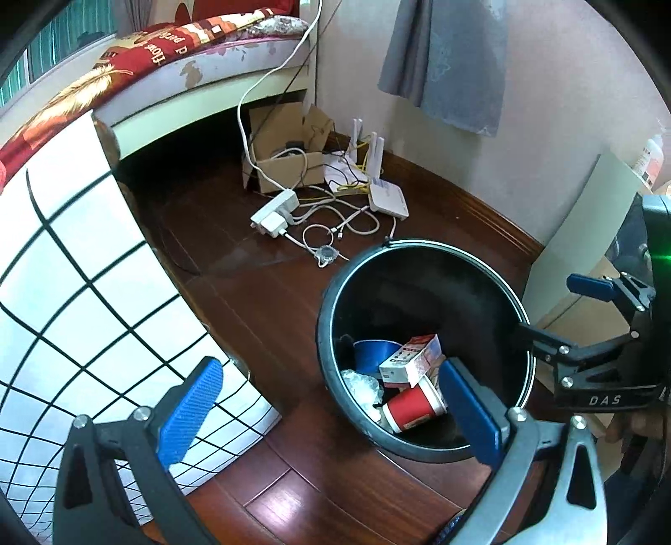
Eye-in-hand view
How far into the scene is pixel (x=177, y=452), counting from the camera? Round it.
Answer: 6 centimetres.
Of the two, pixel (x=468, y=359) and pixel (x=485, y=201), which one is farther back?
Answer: Pixel (x=485, y=201).
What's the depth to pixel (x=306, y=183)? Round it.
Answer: 72 centimetres.
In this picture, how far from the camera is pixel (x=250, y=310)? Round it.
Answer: 51 centimetres.
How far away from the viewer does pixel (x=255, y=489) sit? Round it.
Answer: 31 centimetres.
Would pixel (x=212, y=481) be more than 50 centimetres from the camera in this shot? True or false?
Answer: False.
